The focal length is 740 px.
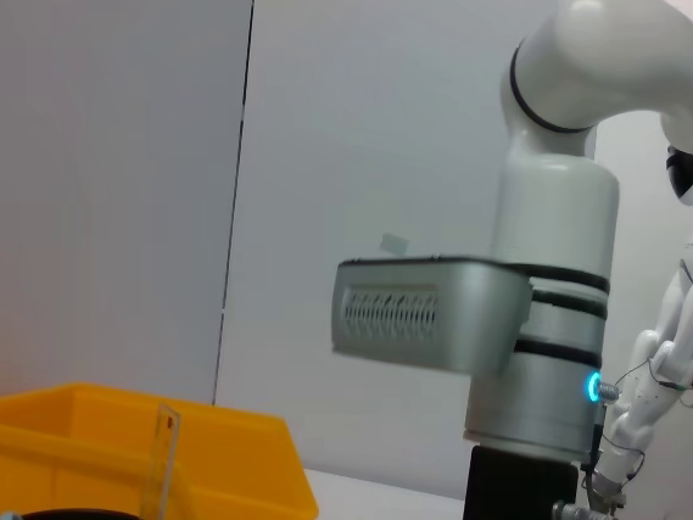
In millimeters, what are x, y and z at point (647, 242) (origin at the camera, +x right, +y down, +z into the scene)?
(953, -54, 2356)

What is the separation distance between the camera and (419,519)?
2.324ft

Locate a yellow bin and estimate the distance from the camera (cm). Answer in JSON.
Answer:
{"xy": [216, 480], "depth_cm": 54.7}

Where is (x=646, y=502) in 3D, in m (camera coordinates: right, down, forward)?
(0.892, 0.723, 2.215)

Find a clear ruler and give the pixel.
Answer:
(167, 462)

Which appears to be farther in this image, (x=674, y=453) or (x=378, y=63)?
(x=674, y=453)

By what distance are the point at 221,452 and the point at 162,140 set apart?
32.5cm

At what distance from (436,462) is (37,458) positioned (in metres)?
0.469

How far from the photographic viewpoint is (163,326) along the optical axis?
2.500 ft

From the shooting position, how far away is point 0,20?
1.720ft

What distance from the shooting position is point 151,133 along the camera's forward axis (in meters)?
0.706

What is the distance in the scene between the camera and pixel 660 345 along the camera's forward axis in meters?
1.952

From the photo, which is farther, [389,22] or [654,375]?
[654,375]

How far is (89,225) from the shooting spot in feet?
2.088

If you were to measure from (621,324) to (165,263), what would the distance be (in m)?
1.956

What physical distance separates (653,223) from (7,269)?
2.174 meters

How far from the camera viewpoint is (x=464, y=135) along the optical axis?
2.638 feet

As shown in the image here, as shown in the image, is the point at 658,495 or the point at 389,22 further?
the point at 658,495

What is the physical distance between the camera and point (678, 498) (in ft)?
7.175
